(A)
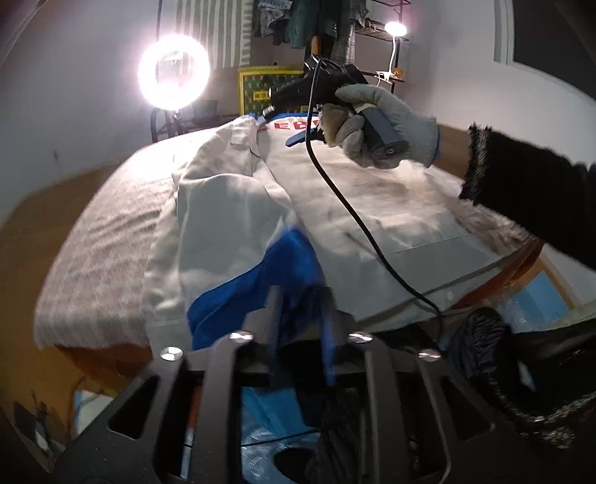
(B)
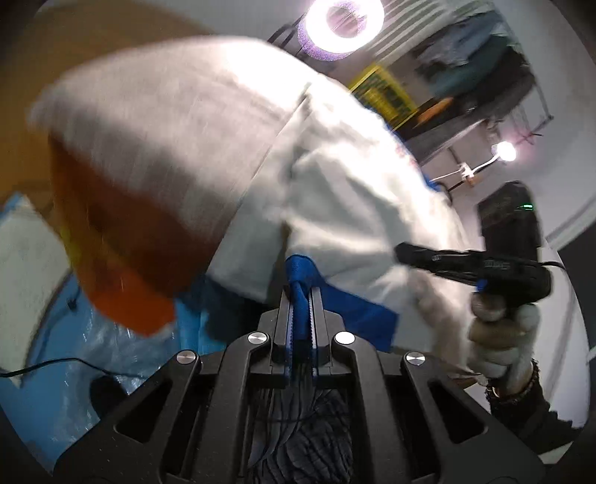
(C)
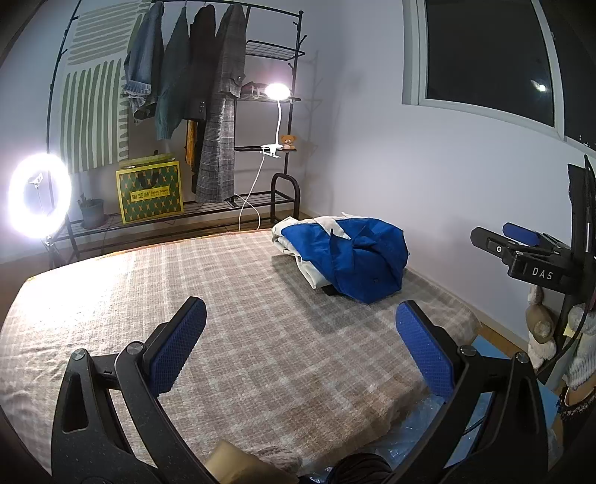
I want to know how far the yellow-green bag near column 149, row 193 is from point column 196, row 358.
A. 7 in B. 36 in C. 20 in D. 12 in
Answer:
B.
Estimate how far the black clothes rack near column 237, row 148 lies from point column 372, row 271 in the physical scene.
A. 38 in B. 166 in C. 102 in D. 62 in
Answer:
A.
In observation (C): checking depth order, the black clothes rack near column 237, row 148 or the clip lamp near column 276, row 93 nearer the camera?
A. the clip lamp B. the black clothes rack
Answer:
A.
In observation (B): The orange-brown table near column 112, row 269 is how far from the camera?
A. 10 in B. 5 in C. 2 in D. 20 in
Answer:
A.
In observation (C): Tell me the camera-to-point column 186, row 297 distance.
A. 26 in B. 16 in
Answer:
B.
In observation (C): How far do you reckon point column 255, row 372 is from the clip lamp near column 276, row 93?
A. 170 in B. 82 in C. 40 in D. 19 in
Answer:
C.
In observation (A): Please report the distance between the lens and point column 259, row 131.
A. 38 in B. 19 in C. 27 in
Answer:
B.
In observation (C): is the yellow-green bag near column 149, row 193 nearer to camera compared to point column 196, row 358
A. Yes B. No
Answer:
B.
